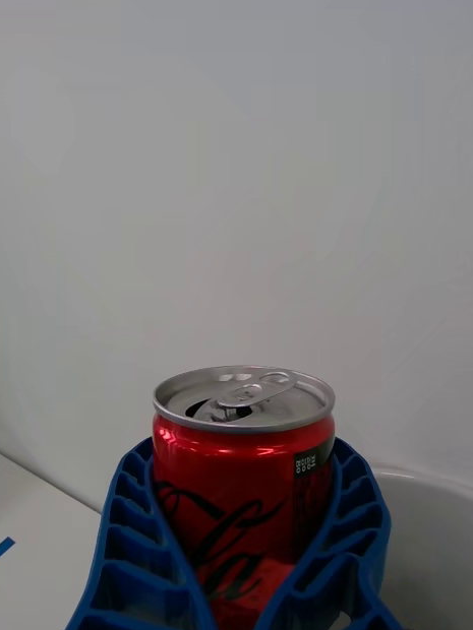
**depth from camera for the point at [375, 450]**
8.9 in

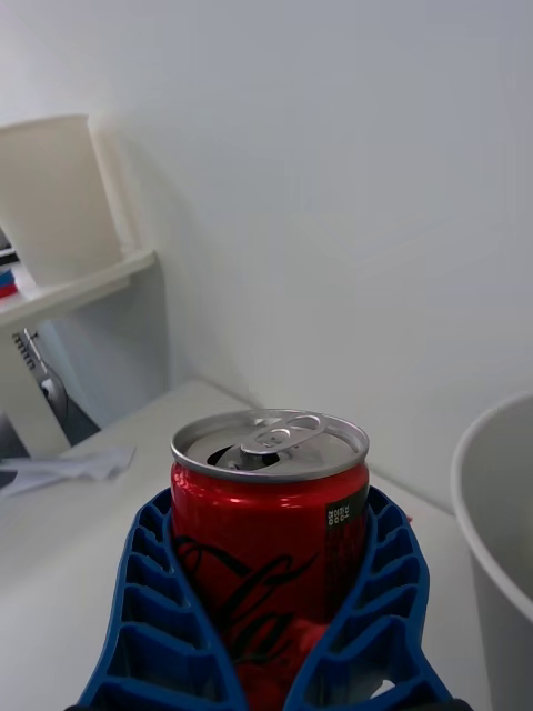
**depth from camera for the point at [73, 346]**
55.5 in

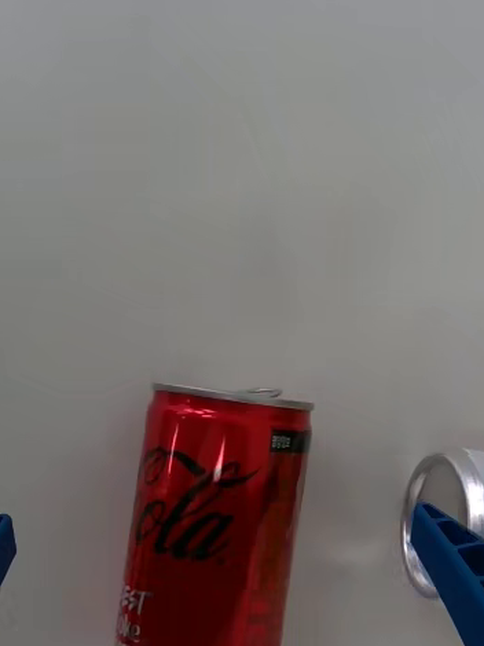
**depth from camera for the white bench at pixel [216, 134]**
8.3 in

